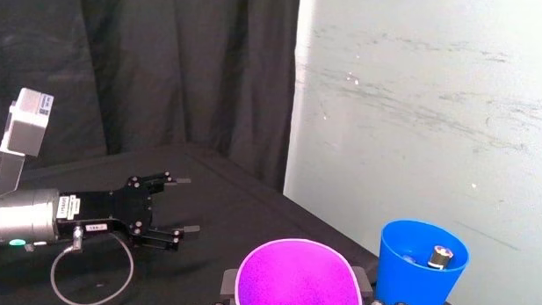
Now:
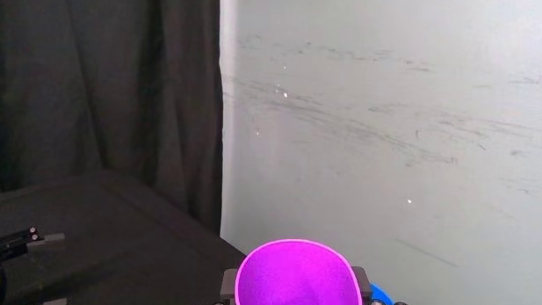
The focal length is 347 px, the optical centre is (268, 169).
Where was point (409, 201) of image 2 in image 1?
[473, 185]
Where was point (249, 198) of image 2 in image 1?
[311, 179]
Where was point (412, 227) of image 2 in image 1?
[474, 210]
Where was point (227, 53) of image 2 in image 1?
[301, 42]
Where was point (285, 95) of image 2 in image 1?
[355, 82]
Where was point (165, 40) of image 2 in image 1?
[249, 29]
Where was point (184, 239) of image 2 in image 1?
[266, 203]
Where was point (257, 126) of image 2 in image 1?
[326, 111]
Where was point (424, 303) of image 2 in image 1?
[481, 284]
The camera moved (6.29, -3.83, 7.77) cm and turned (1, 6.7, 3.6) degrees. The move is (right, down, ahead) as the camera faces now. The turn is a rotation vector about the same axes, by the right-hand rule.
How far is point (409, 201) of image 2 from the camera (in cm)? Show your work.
In image 1: (473, 185)
Lens distortion: small
With the camera's turn undone = (473, 185) rotated by (-1, -6.7, -3.6) degrees = (422, 179)
Shift in y = 179 − 201 = -22 px
Pixels from centre = 179 − 169 = 10 px
Depth = (focal length × move down − pixels from centre × move ahead) / shift = (347 × (-3.83) − 10 × 7.77) / (-22) = (-1329.01 − 77.7) / (-22) = -1406.71 / (-22) = 63.9 cm
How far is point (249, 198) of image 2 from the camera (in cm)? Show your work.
In image 1: (311, 179)
Lens distortion: small
With the camera's turn undone = (311, 179) rotated by (-1, -6.7, -3.6) degrees = (271, 184)
Shift in x = 271 − 249 = 22 px
Pixels from centre = 271 − 268 = 3 px
Depth = (focal length × move right − pixels from centre × move ahead) / shift = (347 × 6.29 − 3 × 7.77) / 22 = (2182.63 − 23.31) / 22 = 2159.32 / 22 = 98.2 cm
